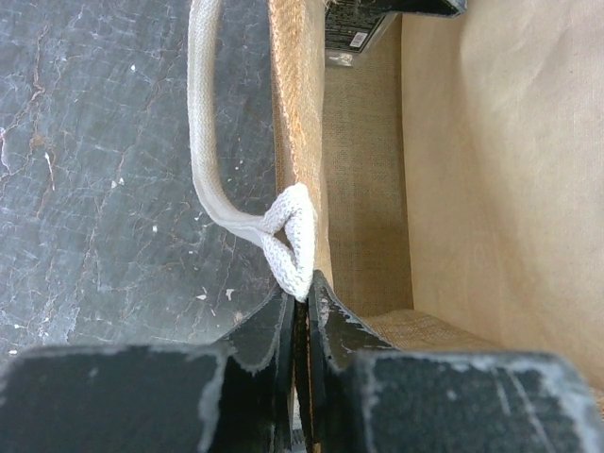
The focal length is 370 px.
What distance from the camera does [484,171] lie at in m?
0.26

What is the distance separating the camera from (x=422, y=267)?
352 millimetres

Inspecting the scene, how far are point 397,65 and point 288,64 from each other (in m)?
0.30

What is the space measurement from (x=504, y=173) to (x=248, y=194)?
0.710 feet

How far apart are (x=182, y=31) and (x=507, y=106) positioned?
0.966 ft

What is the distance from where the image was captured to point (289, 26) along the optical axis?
131mm

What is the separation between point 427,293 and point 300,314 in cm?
25.8

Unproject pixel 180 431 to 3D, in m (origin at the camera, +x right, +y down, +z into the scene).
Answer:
(-0.011, 0.018, 0.031)

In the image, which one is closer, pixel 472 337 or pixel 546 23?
pixel 546 23

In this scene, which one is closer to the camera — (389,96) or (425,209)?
(425,209)

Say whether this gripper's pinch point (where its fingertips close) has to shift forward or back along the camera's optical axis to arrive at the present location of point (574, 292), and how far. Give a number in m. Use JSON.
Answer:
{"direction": "forward", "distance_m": 0.043}

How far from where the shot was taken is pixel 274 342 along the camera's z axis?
7.9 centimetres

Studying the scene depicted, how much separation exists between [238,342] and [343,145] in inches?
12.42

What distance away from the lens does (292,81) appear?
5.07 inches

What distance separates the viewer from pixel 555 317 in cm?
20.4

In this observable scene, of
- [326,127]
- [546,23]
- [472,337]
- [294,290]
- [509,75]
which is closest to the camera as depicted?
[294,290]

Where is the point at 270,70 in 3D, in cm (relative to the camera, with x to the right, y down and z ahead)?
(-3.7, -15.4, 36.3)

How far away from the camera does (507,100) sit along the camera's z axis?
23.3 centimetres

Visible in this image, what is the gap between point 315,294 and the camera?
0.11 meters

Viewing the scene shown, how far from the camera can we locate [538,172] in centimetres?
21.1

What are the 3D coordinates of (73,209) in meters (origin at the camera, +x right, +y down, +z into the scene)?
(-0.207, -0.014, 0.321)

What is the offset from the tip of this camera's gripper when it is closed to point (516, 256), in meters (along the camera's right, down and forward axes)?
(0.134, 0.000, 0.080)

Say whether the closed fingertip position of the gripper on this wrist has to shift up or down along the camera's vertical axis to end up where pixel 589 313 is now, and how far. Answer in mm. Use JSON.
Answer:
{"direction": "down", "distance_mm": 25}

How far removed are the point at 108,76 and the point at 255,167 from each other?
156 mm

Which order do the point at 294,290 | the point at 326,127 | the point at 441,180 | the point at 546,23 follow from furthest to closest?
1. the point at 326,127
2. the point at 441,180
3. the point at 546,23
4. the point at 294,290

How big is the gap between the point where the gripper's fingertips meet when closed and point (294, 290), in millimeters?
35

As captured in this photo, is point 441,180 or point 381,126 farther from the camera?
point 381,126
